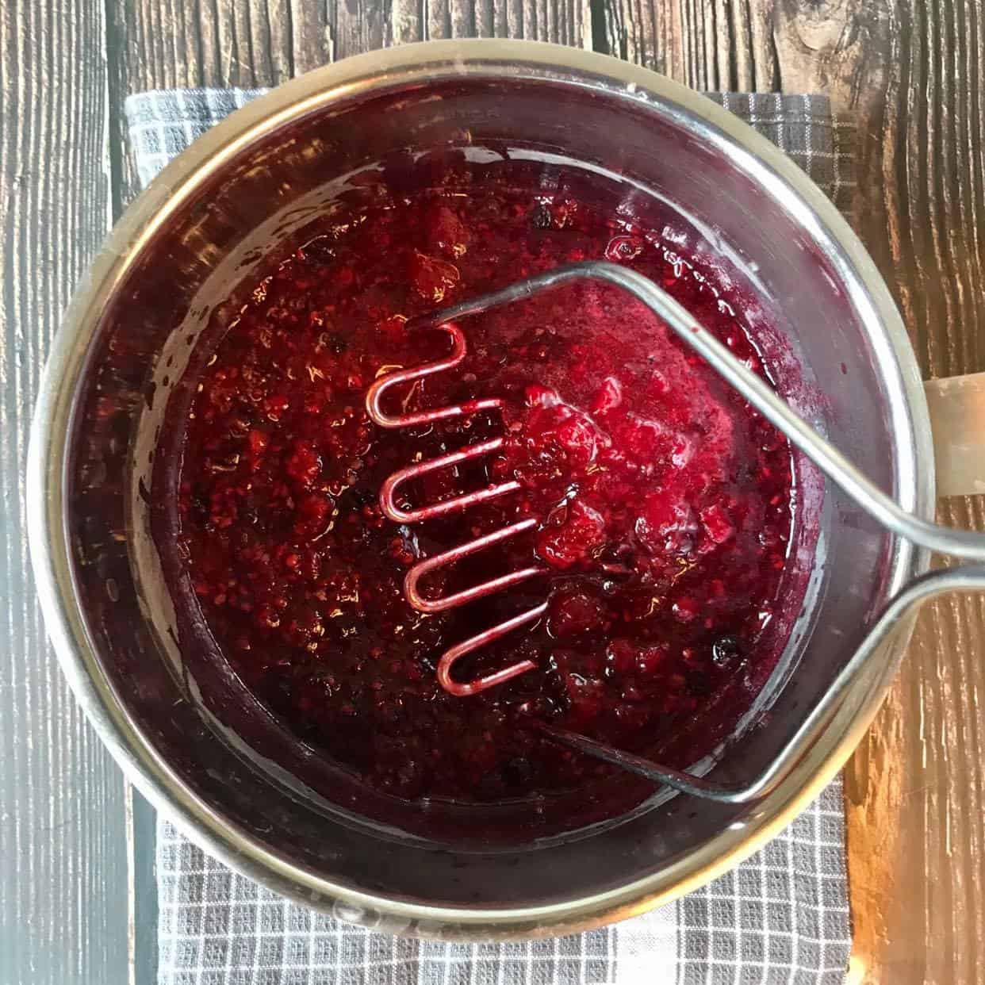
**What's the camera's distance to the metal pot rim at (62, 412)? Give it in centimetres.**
approximately 29.2 cm

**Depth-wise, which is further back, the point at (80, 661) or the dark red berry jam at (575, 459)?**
the dark red berry jam at (575, 459)

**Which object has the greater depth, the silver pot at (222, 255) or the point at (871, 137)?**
the point at (871, 137)

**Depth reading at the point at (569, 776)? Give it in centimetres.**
approximately 34.2 cm

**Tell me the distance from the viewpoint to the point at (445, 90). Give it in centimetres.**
approximately 30.4 cm

